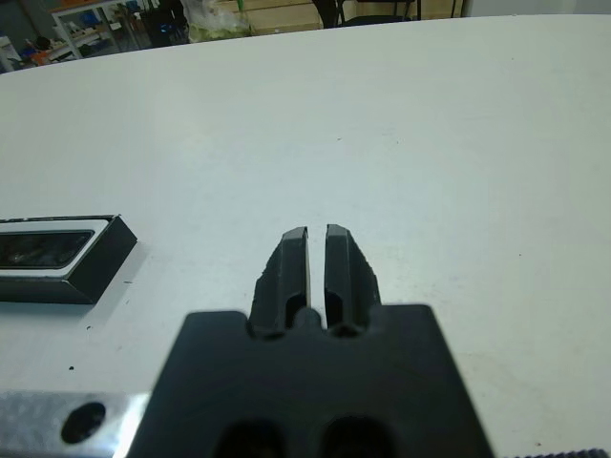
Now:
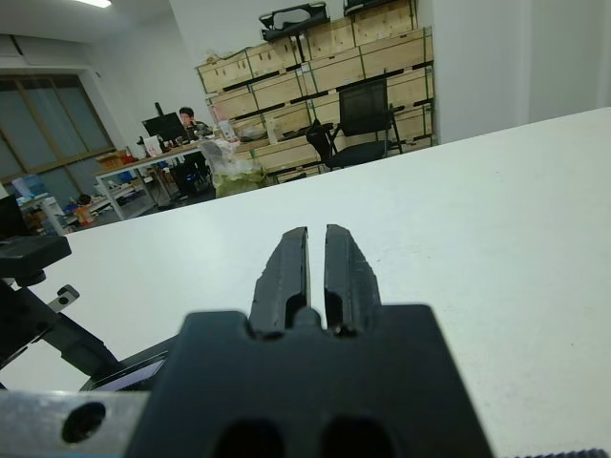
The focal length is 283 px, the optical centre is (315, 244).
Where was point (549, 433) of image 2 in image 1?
[460, 346]
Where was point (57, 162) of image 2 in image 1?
out of view
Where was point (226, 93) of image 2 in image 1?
out of view
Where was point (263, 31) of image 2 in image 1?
out of view
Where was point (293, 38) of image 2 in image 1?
out of view
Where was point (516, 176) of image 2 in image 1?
[535, 66]
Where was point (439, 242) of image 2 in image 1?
[417, 127]
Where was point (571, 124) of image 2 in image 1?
out of view
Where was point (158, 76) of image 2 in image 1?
out of view
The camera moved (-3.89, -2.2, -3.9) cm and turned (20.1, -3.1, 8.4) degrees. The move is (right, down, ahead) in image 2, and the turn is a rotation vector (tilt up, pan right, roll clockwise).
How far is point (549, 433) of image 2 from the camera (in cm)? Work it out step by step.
Match in image 1: (460, 346)
Lens distortion: too large to triangulate
Depth by eye: about 13.1 cm
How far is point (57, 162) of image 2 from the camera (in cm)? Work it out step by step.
Match in image 1: out of view, so can't triangulate
Depth by eye: about 360.1 cm
